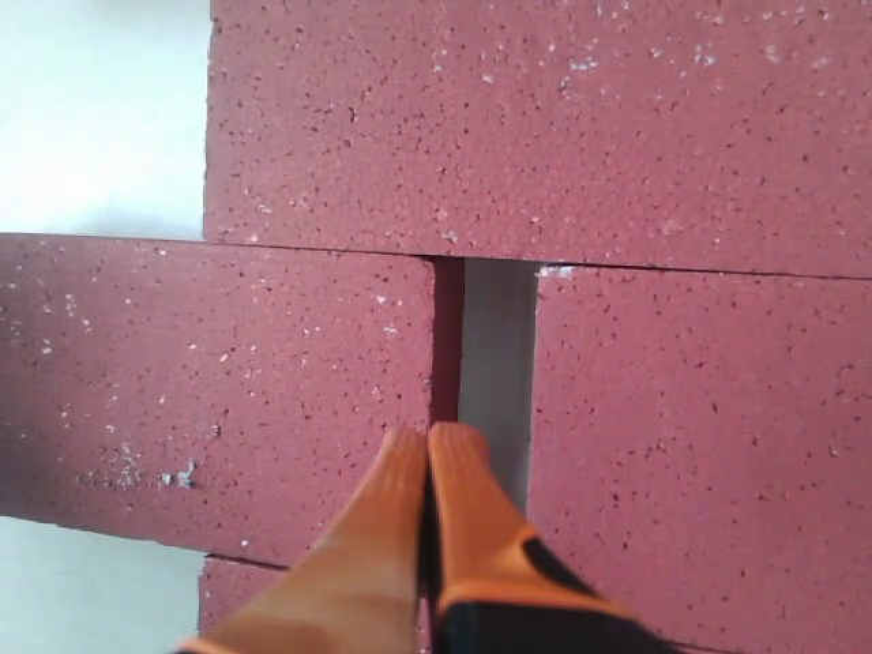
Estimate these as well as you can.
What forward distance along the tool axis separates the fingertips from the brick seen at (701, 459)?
8.0 cm
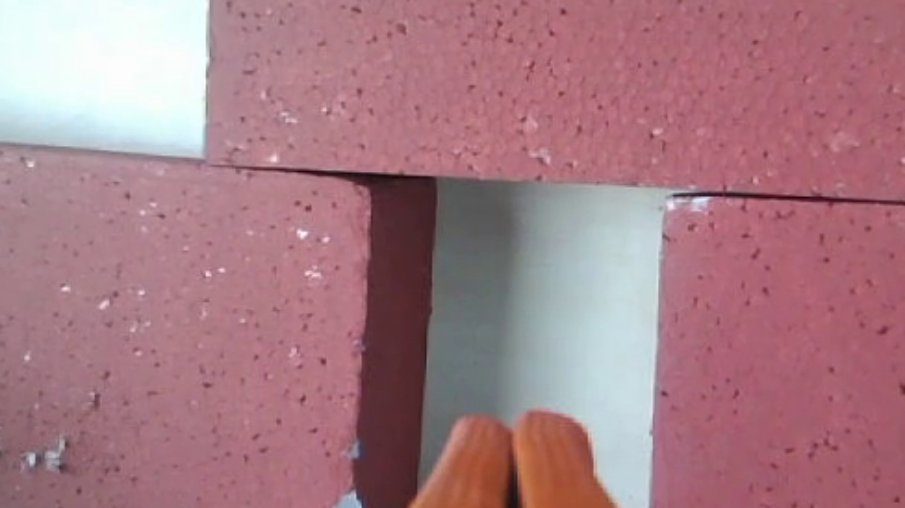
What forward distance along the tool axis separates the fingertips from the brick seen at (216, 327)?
13.4 cm
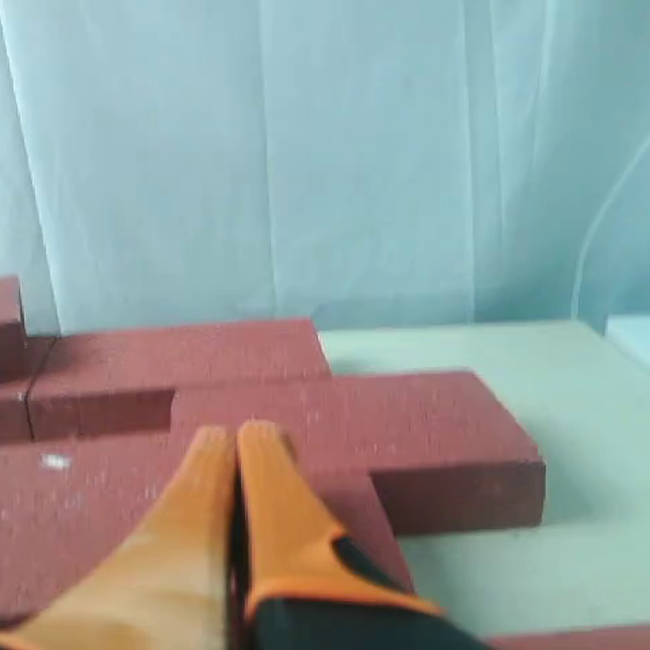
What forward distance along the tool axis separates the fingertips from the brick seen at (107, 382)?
37.5 cm
